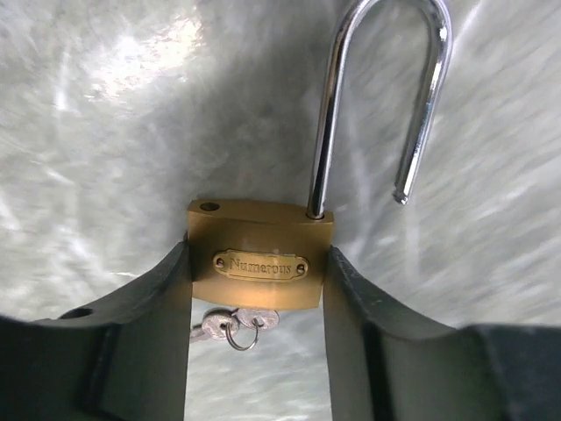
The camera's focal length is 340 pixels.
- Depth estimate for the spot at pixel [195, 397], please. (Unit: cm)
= 20.2
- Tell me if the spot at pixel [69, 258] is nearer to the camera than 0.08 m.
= Nope
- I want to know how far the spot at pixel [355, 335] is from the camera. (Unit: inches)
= 3.3
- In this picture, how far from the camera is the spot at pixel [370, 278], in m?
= 0.170
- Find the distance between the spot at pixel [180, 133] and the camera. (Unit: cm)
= 12.8
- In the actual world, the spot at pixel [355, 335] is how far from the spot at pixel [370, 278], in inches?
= 3.5
